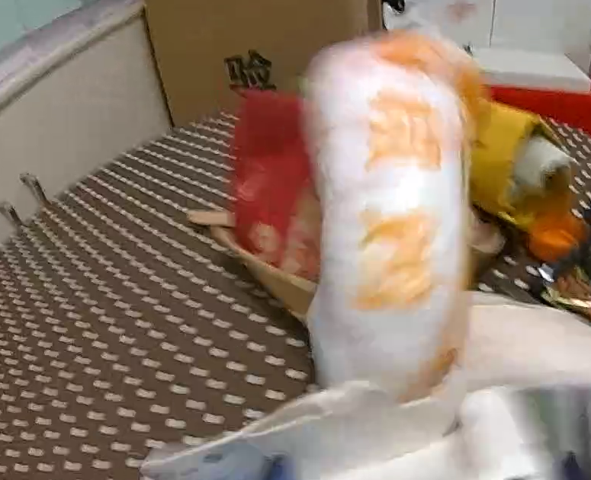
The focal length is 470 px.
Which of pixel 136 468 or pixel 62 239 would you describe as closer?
pixel 136 468

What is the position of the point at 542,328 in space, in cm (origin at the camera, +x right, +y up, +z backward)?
(7.5, -2.5, -12.7)

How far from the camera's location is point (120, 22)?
882 mm

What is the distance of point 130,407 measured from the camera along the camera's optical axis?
7.35 inches

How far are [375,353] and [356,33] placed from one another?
0.946m

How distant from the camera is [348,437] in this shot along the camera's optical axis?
0.094 meters

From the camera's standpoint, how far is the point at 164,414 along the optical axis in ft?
0.593

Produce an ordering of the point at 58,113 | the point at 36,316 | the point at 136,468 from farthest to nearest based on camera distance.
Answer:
1. the point at 58,113
2. the point at 36,316
3. the point at 136,468

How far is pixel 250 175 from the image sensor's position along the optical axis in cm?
21.5

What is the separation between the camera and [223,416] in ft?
0.569

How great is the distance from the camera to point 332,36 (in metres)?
0.929

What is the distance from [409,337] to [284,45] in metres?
0.951

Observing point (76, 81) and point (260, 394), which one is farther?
point (76, 81)

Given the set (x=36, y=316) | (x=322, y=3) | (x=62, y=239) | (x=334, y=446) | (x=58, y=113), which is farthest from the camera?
(x=322, y=3)

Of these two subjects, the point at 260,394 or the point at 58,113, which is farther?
the point at 58,113

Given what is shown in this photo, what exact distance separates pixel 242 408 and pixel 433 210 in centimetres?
11.1

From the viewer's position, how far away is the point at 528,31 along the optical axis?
4.648 ft

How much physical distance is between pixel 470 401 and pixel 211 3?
3.281 feet

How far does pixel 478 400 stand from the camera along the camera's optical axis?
0.305 ft

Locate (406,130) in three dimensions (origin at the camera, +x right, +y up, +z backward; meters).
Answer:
(0.027, 0.029, -0.116)

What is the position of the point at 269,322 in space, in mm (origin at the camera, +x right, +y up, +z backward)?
(-12, -36, -206)

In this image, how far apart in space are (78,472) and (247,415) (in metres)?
0.081

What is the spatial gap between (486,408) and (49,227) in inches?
13.49
